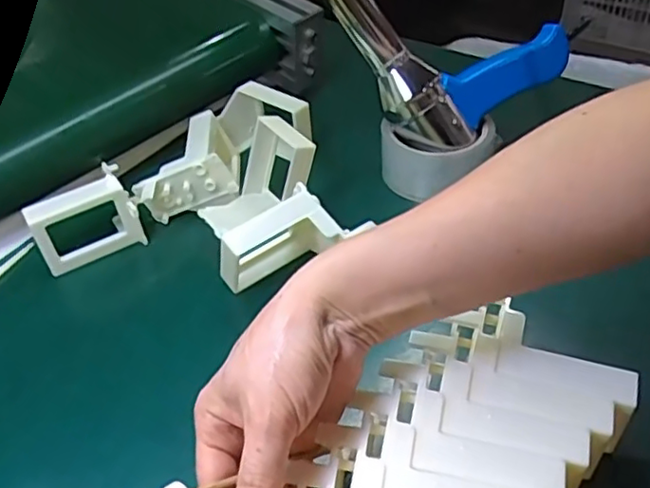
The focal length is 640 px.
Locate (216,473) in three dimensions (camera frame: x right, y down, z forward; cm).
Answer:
(-5.0, 10.7, 29.8)

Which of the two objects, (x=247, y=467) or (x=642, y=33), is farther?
(x=642, y=33)

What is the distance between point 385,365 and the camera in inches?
13.64

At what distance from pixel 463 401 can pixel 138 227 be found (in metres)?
0.303

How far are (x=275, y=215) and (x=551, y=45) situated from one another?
264mm

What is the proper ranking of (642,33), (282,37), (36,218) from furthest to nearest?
(642,33) > (282,37) > (36,218)

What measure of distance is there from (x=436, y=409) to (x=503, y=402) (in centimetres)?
3.5

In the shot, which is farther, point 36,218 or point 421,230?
point 36,218

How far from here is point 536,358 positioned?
1.139ft

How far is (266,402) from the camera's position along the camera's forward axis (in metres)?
0.281

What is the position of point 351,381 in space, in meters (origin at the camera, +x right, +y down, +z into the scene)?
(0.013, 0.067, 0.311)

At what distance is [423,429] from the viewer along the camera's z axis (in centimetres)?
31.8

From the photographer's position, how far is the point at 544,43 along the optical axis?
514 millimetres

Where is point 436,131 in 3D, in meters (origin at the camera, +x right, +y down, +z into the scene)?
(0.092, -0.093, 0.528)

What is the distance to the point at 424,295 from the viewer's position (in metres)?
0.304

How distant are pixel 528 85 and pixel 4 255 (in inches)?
17.59

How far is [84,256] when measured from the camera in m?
0.505

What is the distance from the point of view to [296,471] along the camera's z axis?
30.6 centimetres

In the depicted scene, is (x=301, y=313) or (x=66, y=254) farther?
(x=66, y=254)

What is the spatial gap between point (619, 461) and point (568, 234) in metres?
0.156

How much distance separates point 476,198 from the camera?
0.294m

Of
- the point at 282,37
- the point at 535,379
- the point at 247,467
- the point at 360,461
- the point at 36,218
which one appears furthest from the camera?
the point at 282,37

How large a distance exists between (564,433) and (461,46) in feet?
3.022
